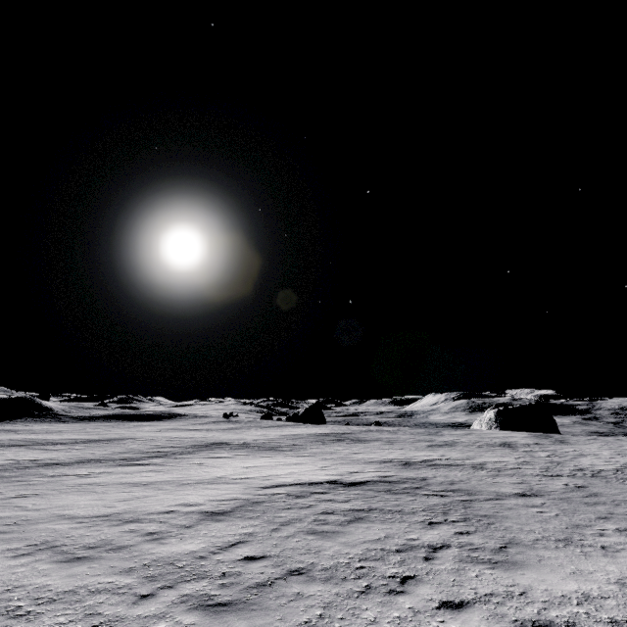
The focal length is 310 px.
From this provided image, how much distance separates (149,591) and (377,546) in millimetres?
5095

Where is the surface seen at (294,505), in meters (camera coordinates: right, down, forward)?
(-0.70, 7.01, 11.47)

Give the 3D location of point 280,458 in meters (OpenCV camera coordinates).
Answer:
(-2.61, 11.49, 24.94)

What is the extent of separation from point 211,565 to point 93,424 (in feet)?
237

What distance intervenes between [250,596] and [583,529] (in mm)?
9919

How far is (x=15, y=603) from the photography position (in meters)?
5.18

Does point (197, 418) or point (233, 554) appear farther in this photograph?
point (197, 418)

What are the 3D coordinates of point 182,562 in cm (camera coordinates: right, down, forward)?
(-282, 538, 677)

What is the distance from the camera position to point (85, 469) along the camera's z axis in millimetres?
19922

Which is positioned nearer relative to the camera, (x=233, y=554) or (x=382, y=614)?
(x=382, y=614)

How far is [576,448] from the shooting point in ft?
105

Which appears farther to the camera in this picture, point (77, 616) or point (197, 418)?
point (197, 418)

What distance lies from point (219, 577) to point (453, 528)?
6.72 meters

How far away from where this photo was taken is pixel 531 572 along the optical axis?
6504 millimetres

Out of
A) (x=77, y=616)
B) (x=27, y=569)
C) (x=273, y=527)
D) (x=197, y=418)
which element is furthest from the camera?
(x=197, y=418)

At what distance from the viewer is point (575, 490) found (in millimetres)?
14438

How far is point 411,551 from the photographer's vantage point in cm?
752

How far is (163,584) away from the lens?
19.2 ft

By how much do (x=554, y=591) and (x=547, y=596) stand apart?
12.9 inches

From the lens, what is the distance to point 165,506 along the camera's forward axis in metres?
11.2

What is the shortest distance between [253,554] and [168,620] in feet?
9.01

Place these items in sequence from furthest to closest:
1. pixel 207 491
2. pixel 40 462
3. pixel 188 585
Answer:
pixel 40 462 → pixel 207 491 → pixel 188 585

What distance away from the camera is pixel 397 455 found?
26.9 m
